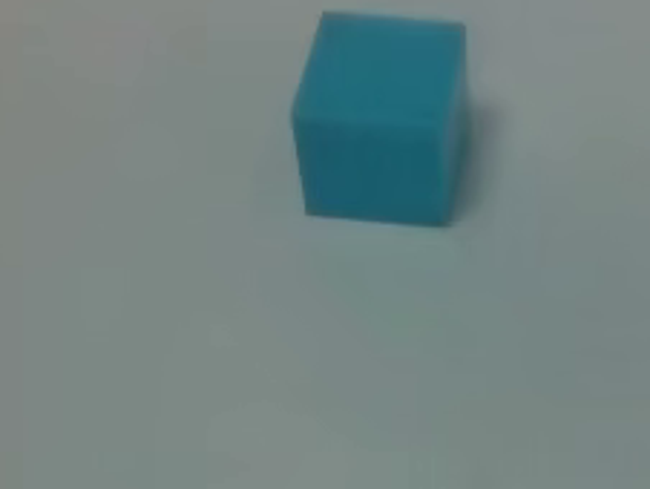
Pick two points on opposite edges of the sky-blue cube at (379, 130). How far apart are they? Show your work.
Physical size ≈ 5.1 cm
Edge pixels: (372, 219), (389, 18)
Size in the image = sqrt((389 - 372)^2 + (219 - 18)^2) = 202 px
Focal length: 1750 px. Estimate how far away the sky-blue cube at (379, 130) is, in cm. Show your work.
Distance = focal length * physical size / size in the image = 1750 * 5.1 / 202 = 44.2 cm
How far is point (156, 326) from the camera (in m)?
0.435
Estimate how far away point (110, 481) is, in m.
0.406
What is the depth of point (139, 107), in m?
0.483
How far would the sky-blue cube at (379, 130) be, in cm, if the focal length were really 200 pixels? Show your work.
Distance = focal length * physical size / size in the image = 200 * 5.1 / 202 = 5.0 cm
